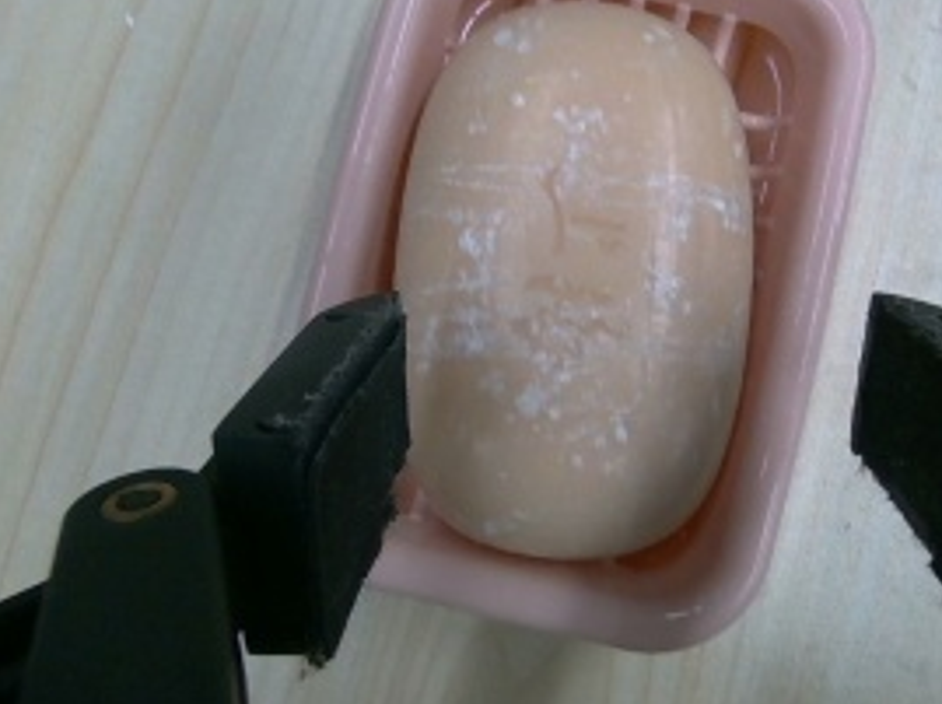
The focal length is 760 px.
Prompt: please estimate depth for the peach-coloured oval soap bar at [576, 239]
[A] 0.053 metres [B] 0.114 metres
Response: B

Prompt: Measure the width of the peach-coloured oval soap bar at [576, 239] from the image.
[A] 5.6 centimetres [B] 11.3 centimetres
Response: A

